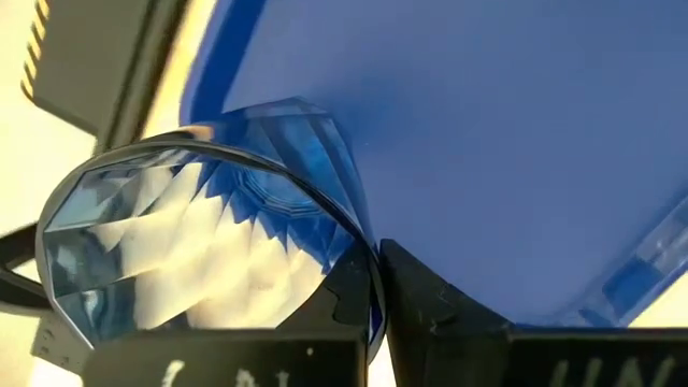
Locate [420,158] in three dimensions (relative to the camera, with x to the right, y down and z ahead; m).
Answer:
(0.052, -0.027, 0.243)

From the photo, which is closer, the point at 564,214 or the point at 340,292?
the point at 340,292

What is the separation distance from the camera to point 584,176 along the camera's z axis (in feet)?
0.772

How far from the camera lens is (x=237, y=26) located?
0.722ft

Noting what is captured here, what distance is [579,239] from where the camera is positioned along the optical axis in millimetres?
250

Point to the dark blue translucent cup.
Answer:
(205, 242)

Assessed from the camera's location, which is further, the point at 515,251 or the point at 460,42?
the point at 515,251

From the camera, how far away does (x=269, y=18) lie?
222mm

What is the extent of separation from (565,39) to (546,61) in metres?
0.016

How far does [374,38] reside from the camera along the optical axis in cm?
22.0

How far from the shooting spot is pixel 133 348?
3.6cm

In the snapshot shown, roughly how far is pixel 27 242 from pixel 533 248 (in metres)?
0.412

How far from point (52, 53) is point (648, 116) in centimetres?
40.6

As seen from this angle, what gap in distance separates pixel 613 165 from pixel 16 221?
1.543 ft

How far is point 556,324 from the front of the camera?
272 millimetres

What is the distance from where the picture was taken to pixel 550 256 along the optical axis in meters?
0.257

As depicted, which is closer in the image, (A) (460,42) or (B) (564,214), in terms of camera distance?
(A) (460,42)

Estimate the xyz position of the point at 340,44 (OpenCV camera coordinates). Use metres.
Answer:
(-0.004, -0.098, 0.223)
